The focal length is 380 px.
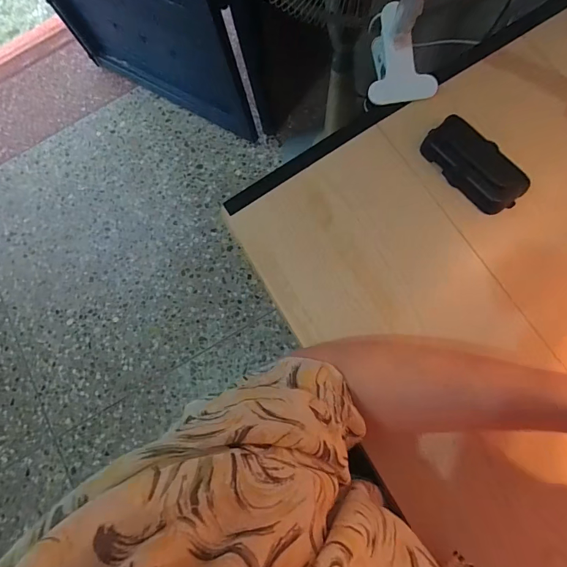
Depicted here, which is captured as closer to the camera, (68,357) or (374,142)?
(374,142)

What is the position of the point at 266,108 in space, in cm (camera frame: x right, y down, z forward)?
(-5.8, -58.3, 125.1)

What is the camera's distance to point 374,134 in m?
0.406

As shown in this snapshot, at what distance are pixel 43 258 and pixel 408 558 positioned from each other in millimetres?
1377

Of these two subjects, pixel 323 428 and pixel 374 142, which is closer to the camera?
pixel 323 428

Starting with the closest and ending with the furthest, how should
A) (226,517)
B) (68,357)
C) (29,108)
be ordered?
1. (226,517)
2. (68,357)
3. (29,108)

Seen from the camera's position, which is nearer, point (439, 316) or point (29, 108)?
point (439, 316)

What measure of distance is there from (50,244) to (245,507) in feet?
4.533

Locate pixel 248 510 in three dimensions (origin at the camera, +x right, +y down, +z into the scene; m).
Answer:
(-0.015, 0.098, 0.161)

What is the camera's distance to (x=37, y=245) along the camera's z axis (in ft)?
4.208

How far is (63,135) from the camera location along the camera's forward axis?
1382 millimetres

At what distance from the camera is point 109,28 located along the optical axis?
4.166 ft

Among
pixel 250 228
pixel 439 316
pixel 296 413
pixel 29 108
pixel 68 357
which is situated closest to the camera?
pixel 296 413

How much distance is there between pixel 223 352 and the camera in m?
1.114

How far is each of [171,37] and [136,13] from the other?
163 mm

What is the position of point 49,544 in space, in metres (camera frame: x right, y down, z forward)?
(-0.072, 0.080, 0.115)

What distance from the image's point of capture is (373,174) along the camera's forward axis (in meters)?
0.395

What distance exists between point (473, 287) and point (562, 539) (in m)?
0.227

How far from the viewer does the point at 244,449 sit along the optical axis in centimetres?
19.2

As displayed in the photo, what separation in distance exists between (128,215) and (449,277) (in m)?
1.153

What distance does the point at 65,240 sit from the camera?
4.183 ft

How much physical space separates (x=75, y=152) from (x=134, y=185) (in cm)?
28.0

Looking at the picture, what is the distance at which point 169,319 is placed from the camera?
1.157 meters
